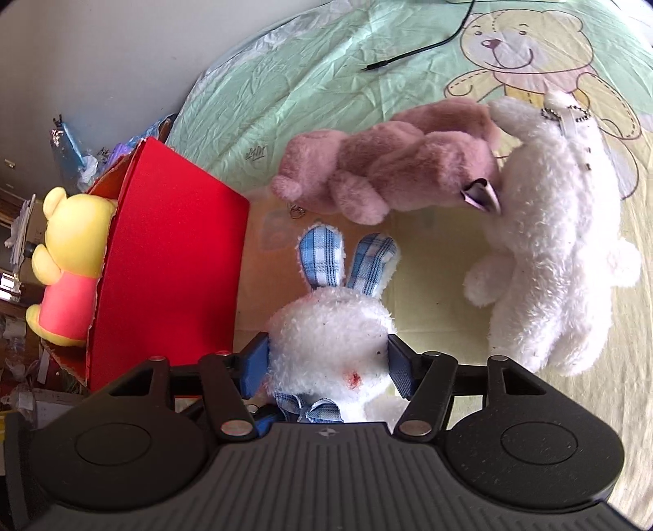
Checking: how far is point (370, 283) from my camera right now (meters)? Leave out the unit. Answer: 0.141
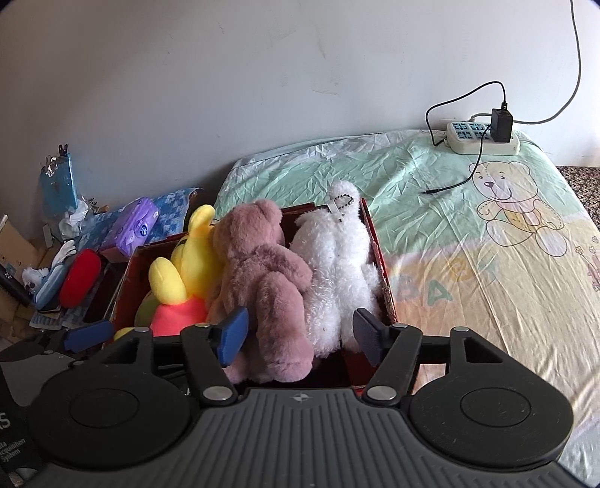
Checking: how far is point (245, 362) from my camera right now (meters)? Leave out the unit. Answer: 0.197
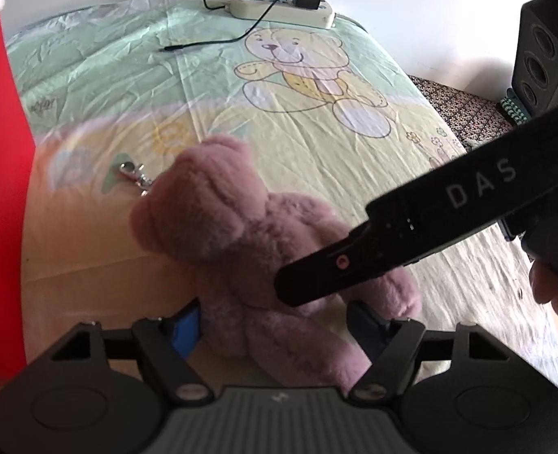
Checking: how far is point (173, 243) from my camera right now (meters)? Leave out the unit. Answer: 0.133
